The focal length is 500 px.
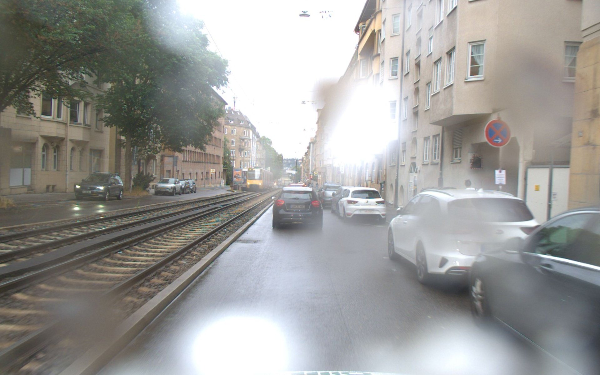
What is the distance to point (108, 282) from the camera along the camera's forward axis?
27.1ft

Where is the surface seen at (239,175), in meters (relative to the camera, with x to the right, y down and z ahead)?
(-10.18, -1.33, 78.57)

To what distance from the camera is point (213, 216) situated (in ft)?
75.8

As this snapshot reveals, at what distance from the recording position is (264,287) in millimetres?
7571

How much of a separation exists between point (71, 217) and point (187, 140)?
2084 cm

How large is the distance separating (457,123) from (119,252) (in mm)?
15154

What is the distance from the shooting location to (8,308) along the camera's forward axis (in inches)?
253

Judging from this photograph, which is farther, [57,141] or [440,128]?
[57,141]

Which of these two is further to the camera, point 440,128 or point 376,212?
point 440,128

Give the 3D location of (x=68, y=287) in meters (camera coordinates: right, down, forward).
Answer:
(-3.70, 1.54, 7.89)

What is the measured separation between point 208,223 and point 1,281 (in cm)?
1213

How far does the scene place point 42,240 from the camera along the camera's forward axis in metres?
12.9

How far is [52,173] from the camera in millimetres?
33759

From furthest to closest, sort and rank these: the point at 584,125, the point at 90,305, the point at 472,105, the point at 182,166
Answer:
the point at 182,166 → the point at 472,105 → the point at 584,125 → the point at 90,305

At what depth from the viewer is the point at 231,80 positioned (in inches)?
1630

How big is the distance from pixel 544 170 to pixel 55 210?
1920 centimetres

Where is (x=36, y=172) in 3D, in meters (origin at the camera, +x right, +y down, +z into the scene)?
(-16.86, -0.70, 31.73)

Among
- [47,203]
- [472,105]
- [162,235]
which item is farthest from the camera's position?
[47,203]

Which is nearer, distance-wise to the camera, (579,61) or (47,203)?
(579,61)

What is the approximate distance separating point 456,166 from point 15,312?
18.2 m

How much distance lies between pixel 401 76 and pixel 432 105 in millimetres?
11694

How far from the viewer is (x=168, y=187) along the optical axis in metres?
48.0

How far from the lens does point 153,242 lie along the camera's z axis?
43.6ft
